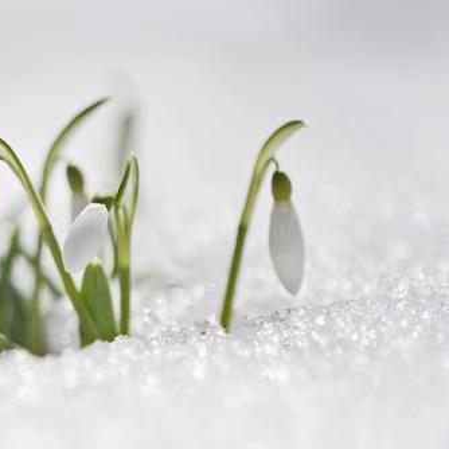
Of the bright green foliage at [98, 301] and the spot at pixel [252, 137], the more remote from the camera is the spot at pixel [252, 137].
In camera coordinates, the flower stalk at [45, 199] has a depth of thirty-six centimetres.
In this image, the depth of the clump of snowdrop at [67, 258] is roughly thirty-one centimetres.
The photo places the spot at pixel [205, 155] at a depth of sixty centimetres.
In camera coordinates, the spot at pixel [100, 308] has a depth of thirty-four centimetres.
